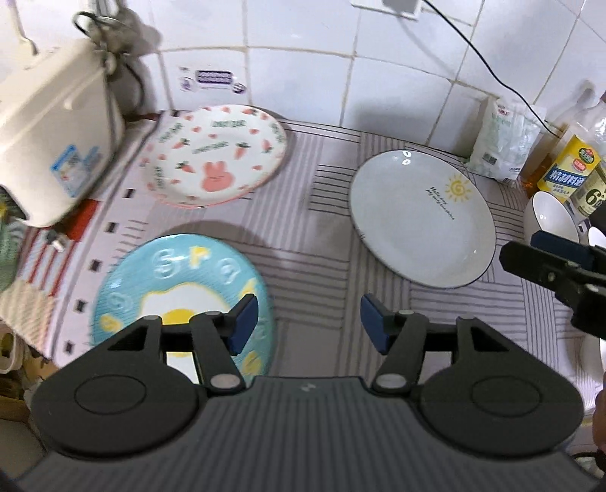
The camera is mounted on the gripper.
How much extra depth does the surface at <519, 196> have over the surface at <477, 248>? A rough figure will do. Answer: Depth difference is 10 centimetres.
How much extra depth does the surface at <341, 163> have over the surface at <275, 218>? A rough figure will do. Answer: Depth difference is 5 centimetres.
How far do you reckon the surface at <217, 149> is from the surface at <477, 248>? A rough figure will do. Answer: Roughly 36 centimetres.
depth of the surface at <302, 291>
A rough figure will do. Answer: 28 centimetres from the camera.
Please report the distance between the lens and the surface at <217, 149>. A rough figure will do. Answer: I'd say 38 centimetres.
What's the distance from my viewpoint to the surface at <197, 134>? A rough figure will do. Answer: 39 centimetres or so.
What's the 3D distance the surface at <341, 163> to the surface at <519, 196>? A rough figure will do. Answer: Somewhere around 32 centimetres.
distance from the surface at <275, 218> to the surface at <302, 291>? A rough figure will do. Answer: About 9 centimetres.
